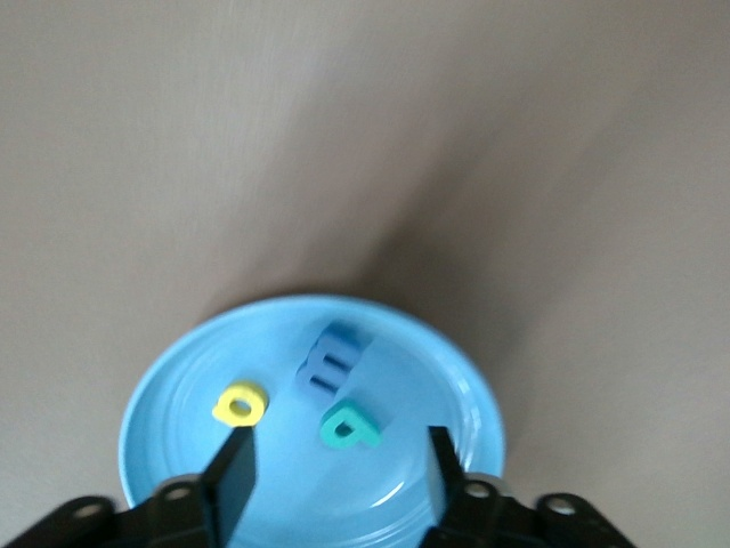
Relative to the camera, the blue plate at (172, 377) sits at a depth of 21.9 cm.
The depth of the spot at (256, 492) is 25.3 cm.
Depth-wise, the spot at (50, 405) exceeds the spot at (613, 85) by 3.3 cm.
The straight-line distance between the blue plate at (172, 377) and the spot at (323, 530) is 13.3 cm.
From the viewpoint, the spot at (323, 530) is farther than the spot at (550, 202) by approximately 4.8 cm.
